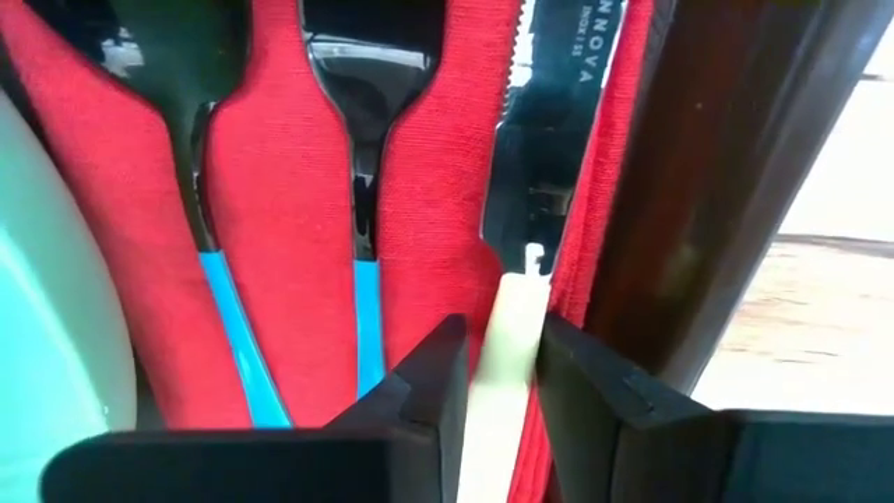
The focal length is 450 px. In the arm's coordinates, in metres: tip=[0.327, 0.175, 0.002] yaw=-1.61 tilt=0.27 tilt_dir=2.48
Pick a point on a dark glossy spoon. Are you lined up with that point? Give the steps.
Dark glossy spoon: pixel (373, 39)
Spot straight below the gripper: (501, 332)
Gap right in the image ≈ -0.024 m
Gap up in the image ≈ 0.065 m
Image right, in the arm's axes = (cos(yaw), sin(yaw)) = (cos(-1.61), sin(-1.61)) = (-0.039, -0.999)
Image up, in the arm's axes = (-sin(yaw), cos(yaw)) = (0.999, -0.039)
Move = gap right × image right + gap up × image up = -0.024 × (-0.039, -0.999) + 0.065 × (0.999, -0.039) = (0.066, 0.021) m
Target = tip + move = (0.327, 0.175) + (0.066, 0.021) = (0.393, 0.196) m
Length of the move = √(0.066² + 0.021²) = 0.069 m
Lined up (within 0.02 m)? 0.069 ≥ 0.02, so no
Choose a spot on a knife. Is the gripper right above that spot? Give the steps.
Knife: pixel (569, 28)
Spot straight below the gripper: (501, 332)
Gap right in the image ≈ 0.007 m
Gap up in the image ≈ 0.066 m
Image right, in the arm's axes = (cos(yaw), sin(yaw)) = (cos(-1.61), sin(-1.61)) = (-0.039, -0.999)
Image up, in the arm's axes = (-sin(yaw), cos(yaw)) = (0.999, -0.039)
Move = gap right × image right + gap up × image up = 0.007 × (-0.039, -0.999) + 0.066 × (0.999, -0.039) = (0.066, -0.010) m
Target = tip + move = (0.327, 0.175) + (0.066, -0.010) = (0.393, 0.165) m
Length of the move = √(0.066² + (-0.010)²) = 0.067 m
Lined up (within 0.02 m)? 0.067 ≥ 0.02, so no
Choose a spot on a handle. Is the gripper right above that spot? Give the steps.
Handle: pixel (266, 405)
Spot straight below the gripper: (501, 332)
Gap right in the image ≈ -0.058 m
Gap up in the image ≈ -0.021 m
Image right, in the arm's axes = (cos(yaw), sin(yaw)) = (cos(-1.61), sin(-1.61)) = (-0.039, -0.999)
Image up, in the arm's axes = (-sin(yaw), cos(yaw)) = (0.999, -0.039)
Move = gap right × image right + gap up × image up = -0.058 × (-0.039, -0.999) + (-0.021) × (0.999, -0.039) = (-0.019, 0.059) m
Target = tip + move = (0.327, 0.175) + (-0.019, 0.059) = (0.308, 0.234) m
Length of the move = √((-0.019)² + 0.059²) = 0.062 m
Lined up (within 0.02 m)? 0.062 ≥ 0.02, so no
